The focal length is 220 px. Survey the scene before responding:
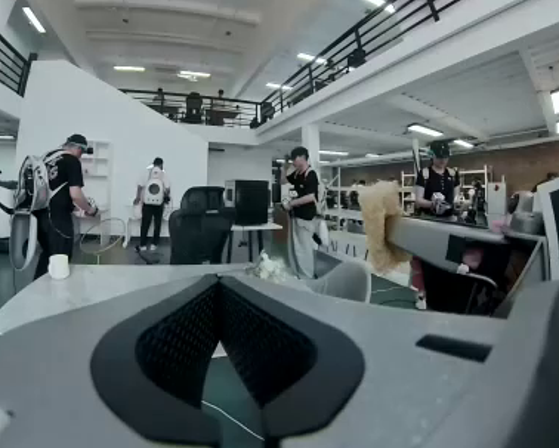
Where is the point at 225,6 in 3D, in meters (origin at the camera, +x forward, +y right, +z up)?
(3.936, -1.090, 5.599)

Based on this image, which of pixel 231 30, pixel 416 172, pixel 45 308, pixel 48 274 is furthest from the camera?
pixel 231 30

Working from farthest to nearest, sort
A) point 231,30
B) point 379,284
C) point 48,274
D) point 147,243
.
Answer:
point 231,30 → point 147,243 → point 379,284 → point 48,274

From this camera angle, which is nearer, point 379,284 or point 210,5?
point 379,284

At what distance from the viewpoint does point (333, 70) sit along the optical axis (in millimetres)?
3774

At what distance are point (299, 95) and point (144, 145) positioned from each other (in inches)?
138.79

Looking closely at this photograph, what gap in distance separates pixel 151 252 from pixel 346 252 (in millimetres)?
3322

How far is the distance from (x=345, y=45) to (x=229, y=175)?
414.9 centimetres

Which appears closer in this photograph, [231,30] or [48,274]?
[48,274]

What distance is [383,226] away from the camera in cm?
23.2

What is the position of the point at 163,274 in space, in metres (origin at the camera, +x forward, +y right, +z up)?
(1.006, -0.545, -0.269)

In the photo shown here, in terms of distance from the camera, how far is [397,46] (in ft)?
7.186

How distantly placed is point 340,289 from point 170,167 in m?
3.709

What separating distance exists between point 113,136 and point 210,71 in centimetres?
498.1

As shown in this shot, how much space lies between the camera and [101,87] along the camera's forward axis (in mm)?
2688

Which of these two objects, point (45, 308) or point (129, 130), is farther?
point (129, 130)

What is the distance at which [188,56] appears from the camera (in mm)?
5474

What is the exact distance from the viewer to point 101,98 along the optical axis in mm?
2737

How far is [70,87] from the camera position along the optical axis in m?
2.352

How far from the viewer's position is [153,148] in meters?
3.493

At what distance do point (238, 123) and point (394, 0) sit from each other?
4.607 m

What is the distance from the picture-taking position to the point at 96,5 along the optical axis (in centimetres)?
242.8

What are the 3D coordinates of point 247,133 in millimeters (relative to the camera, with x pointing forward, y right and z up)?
(5681, -803, 2436)
